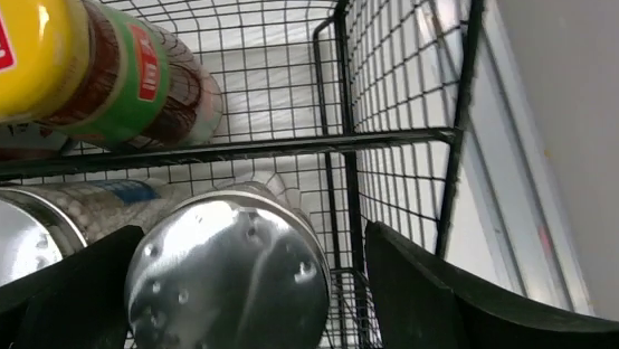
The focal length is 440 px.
**Question:** How far away is the basket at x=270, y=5 from the hand's fingertips?
A. 0.202 m
B. 0.372 m
**Answer:** A. 0.202 m

